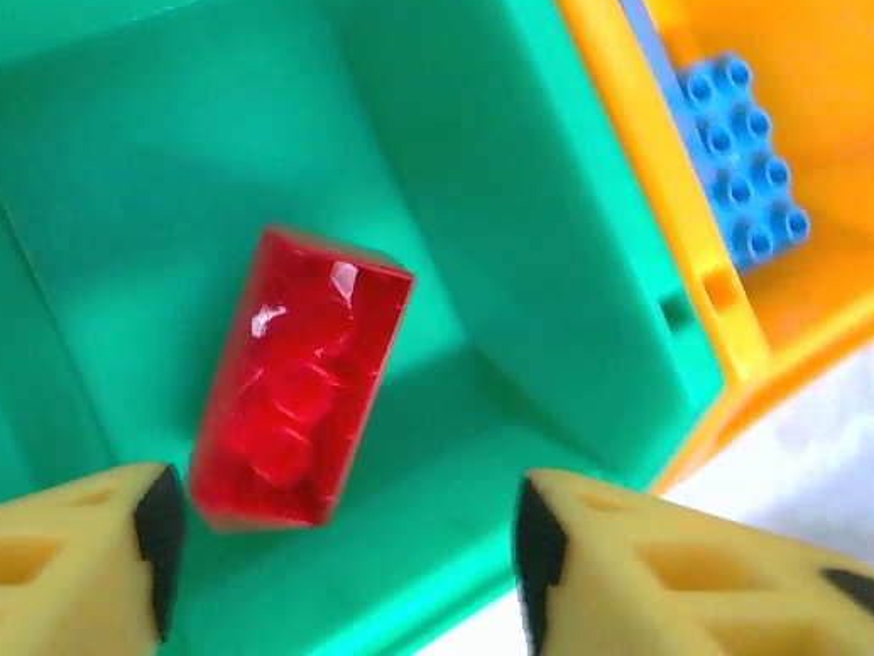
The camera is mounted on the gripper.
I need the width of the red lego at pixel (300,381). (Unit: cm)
3 cm

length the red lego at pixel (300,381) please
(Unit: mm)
61 mm

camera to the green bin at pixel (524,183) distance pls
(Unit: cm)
13 cm

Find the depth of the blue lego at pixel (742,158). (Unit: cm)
20 cm

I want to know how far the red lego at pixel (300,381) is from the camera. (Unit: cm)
14 cm

